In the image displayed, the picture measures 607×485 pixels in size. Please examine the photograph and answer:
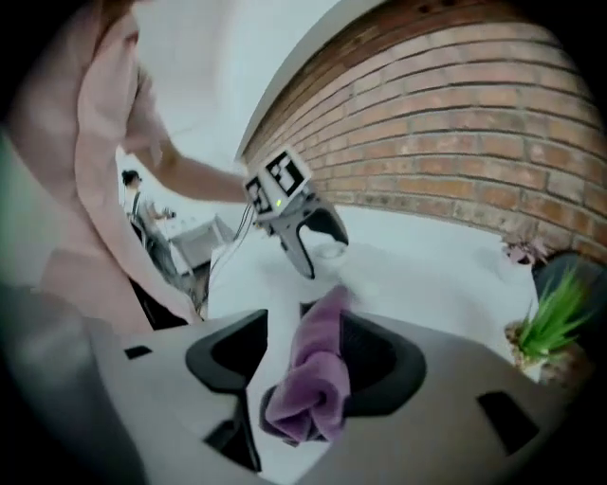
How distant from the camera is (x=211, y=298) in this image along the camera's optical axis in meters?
0.263

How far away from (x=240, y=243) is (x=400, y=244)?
0.517 m

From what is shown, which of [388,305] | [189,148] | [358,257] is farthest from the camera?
[189,148]

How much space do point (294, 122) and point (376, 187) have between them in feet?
2.023

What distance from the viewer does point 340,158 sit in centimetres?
56.0

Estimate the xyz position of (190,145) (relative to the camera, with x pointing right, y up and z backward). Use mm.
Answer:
(-1733, 1439, -1605)

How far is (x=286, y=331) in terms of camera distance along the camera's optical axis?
0.564ft

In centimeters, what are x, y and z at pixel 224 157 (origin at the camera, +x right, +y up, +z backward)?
(-125.1, 129.1, -190.9)

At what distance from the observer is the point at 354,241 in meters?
0.354

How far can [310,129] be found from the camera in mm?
617

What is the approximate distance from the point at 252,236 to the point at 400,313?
54.5cm

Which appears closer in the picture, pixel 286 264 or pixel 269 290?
pixel 269 290

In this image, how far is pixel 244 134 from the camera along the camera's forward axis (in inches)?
42.25

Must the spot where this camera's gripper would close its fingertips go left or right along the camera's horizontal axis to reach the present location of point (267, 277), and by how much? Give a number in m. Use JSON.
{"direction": "left", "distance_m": 0.069}

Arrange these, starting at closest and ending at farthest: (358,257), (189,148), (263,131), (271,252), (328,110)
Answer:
(358,257), (271,252), (328,110), (263,131), (189,148)

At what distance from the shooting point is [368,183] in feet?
1.631

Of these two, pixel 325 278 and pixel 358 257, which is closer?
pixel 325 278

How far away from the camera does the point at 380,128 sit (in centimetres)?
36.0

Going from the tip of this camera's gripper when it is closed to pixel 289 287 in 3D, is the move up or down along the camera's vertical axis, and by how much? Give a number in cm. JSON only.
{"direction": "down", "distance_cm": 3.5}

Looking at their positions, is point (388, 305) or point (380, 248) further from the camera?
point (380, 248)

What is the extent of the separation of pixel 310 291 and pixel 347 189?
1.675 feet

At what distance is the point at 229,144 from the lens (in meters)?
1.833

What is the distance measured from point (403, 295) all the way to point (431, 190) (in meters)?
0.345

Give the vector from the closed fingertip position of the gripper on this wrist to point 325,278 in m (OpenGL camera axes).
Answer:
(0.047, -0.017, -0.147)

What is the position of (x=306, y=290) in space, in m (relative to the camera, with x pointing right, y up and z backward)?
(0.005, -0.087, -0.237)

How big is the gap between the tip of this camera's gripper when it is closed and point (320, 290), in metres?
0.132

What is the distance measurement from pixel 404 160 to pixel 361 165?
0.167 m
